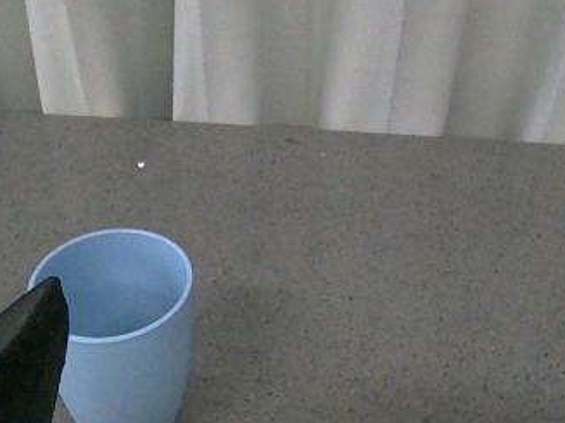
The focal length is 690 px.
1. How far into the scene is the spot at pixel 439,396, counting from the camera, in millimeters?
423 mm
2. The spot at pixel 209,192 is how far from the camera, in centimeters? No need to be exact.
59 cm
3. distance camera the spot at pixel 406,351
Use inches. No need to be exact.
18 in
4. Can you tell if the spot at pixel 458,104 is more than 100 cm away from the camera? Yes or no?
No
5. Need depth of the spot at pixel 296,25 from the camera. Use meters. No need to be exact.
0.64 m
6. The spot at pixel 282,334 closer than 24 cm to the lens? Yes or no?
No
